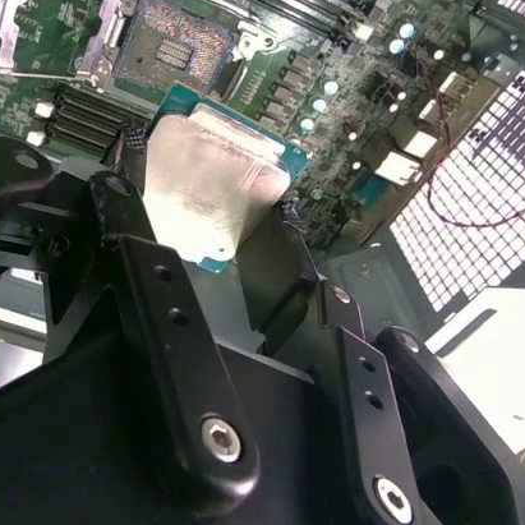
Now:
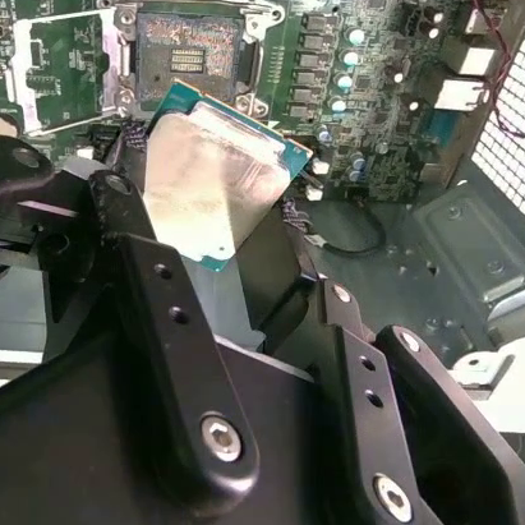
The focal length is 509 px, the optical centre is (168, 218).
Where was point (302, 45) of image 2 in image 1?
[281, 78]
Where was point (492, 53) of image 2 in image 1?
[435, 141]
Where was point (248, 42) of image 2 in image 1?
[235, 58]
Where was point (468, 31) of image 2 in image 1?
[420, 116]
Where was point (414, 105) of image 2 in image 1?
[357, 165]
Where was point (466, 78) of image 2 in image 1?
[408, 156]
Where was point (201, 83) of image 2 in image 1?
[179, 80]
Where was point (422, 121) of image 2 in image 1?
[357, 182]
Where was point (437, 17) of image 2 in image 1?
[401, 95]
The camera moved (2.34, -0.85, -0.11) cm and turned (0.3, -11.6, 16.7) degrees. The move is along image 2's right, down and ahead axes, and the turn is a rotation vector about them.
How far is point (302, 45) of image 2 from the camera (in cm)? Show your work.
In image 1: (281, 78)
Lens distortion: small
Without the rotation = (281, 78) rotated by (-0.3, 11.6, -16.7) degrees = (345, 29)
Parallax in x = 345 − 302 = 43 px
Pixels from centre = 345 − 168 = 177 px
Depth = (focal length × move right − pixels from centre × move ahead) ÷ parallax = (509 × 2.34 − 177 × (-0.11)) ÷ 43 = (1191.06 − (-19.47)) ÷ 43 = 1210.53 ÷ 43 = 28.2 cm
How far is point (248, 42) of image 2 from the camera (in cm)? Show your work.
In image 1: (235, 58)
Lens distortion: small
Without the rotation = (235, 58) rotated by (-0.3, 11.6, -16.7) degrees = (291, 27)
Parallax in x = 291 − 248 = 43 px
Pixels from centre = 291 − 168 = 123 px
Depth = (focal length × move right − pixels from centre × move ahead) ÷ parallax = (509 × 2.34 − 123 × (-0.11)) ÷ 43 = (1191.06 − (-13.53)) ÷ 43 = 1204.59 ÷ 43 = 28.0 cm
